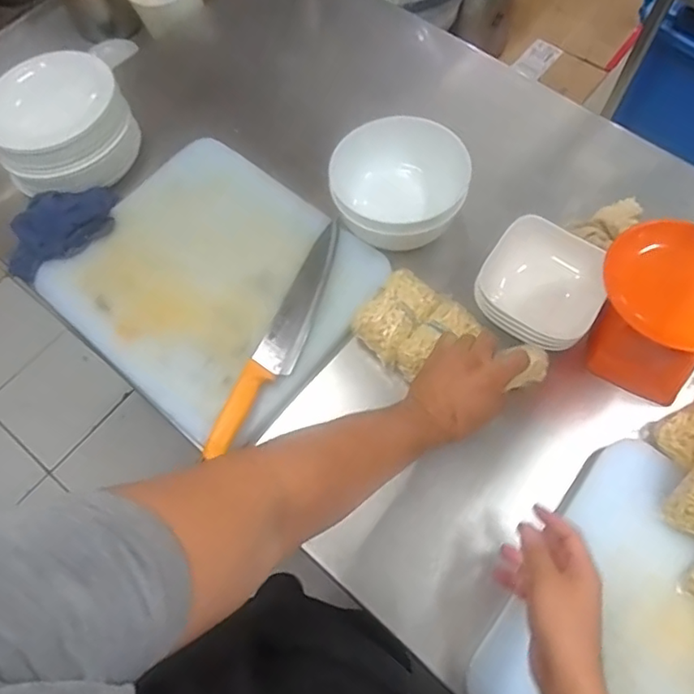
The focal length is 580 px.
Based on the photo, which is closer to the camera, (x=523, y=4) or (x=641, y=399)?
(x=641, y=399)

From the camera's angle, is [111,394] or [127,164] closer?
[127,164]

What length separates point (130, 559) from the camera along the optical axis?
29.5 cm

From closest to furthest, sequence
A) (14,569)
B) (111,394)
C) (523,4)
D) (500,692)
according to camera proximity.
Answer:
(14,569), (500,692), (111,394), (523,4)

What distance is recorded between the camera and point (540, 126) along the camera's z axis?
951mm

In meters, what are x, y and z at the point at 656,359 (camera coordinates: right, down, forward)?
(0.372, 0.015, 0.688)

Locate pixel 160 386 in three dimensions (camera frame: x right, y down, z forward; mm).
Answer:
(-237, 49, 757)

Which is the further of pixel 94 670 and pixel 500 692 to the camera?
pixel 500 692

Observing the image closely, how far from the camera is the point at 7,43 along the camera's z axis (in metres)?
1.125

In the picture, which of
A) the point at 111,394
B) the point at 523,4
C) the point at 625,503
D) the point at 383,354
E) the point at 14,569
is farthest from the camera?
the point at 523,4

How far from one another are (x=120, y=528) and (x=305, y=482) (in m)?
0.143

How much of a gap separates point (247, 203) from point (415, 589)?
0.572m

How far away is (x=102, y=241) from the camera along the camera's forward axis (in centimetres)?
83.1

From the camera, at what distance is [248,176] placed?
86.3 cm

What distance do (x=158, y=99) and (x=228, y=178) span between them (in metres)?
0.209

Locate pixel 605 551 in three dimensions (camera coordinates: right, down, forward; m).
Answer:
(0.281, 0.222, 0.637)

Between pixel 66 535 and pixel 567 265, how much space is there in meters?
0.613

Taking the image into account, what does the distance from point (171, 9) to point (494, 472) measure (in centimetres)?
97.9

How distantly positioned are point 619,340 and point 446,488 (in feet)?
0.915

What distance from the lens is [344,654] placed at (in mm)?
466

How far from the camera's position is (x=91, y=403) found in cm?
174.4

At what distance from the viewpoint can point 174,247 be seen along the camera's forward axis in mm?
851

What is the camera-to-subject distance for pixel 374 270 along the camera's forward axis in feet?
2.589
